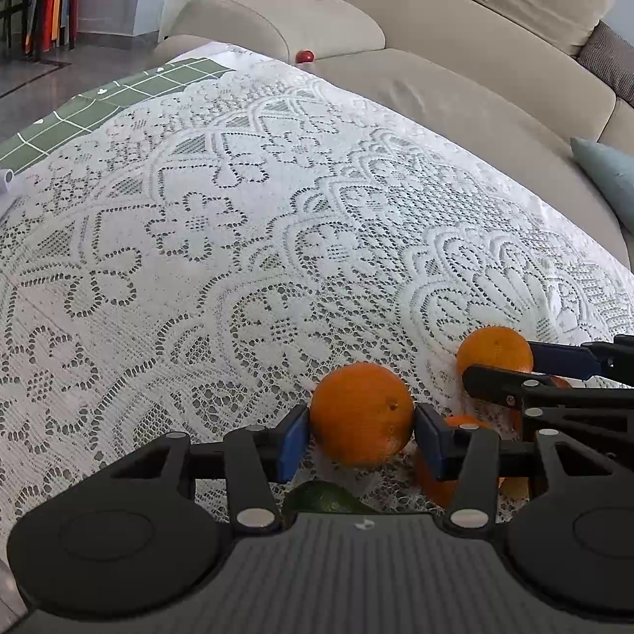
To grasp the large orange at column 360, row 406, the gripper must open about 0.040 meters.
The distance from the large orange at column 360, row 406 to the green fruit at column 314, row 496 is 0.039 meters.
